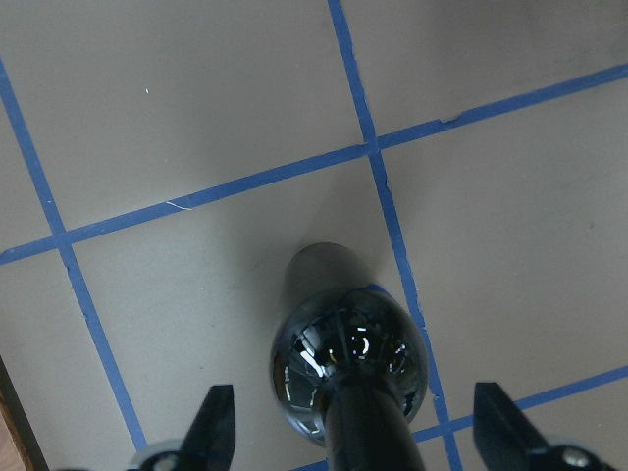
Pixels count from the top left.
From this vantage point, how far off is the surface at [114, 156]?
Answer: 33 centimetres.
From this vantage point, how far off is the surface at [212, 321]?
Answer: 35 centimetres.
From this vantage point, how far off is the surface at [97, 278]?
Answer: 34 centimetres.
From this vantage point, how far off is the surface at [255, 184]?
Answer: 34 centimetres.
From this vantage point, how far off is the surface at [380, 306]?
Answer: 20 centimetres.
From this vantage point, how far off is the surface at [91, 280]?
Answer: 34 centimetres.
